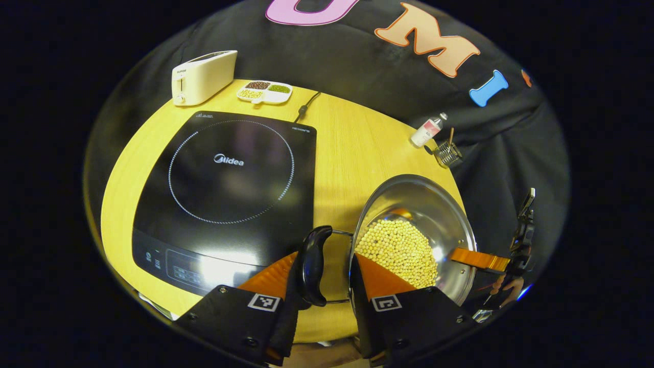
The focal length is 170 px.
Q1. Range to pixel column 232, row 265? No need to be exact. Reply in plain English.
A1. Pixel column 232, row 265 sits about 0.15 meters away.

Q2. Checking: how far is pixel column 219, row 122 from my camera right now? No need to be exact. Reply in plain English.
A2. Around 0.23 meters.

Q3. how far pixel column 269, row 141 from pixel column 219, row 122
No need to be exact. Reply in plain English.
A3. approx 0.11 meters

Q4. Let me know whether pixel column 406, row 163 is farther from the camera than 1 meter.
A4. No

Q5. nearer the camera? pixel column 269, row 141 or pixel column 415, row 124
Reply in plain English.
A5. pixel column 269, row 141

